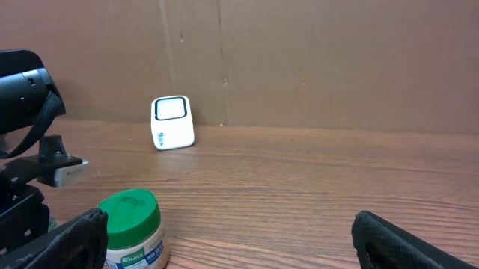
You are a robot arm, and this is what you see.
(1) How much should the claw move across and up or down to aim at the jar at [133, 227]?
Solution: 101 mm to the left, 109 mm down
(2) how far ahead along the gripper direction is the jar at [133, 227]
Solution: 102 mm
